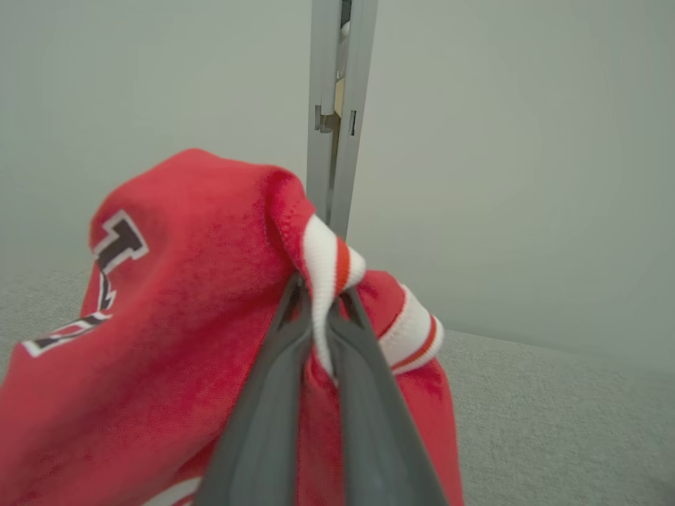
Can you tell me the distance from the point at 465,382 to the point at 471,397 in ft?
0.047

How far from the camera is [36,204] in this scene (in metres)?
0.718

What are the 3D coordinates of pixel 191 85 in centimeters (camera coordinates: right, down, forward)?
(-22.7, -26.2, 51.8)

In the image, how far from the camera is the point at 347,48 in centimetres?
46.0

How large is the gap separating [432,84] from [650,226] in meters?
0.370

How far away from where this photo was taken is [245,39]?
0.472 metres

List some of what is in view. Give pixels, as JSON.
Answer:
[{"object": "jersey", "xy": [175, 316]}]

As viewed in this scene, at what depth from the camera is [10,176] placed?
68.9cm

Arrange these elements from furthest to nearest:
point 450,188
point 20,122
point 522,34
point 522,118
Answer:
point 20,122 > point 450,188 > point 522,118 > point 522,34

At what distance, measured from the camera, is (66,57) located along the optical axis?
1.728 ft

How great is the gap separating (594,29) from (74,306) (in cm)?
63.6

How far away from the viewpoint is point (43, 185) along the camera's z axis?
0.685m

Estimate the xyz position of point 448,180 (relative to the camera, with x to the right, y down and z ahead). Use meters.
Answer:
(0.164, -0.107, 0.531)

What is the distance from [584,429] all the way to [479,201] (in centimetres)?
33.9

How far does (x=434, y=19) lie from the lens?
42.7cm

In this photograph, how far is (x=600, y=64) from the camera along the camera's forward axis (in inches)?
16.66

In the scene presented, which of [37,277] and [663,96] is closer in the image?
[37,277]

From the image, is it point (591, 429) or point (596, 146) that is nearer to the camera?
point (591, 429)
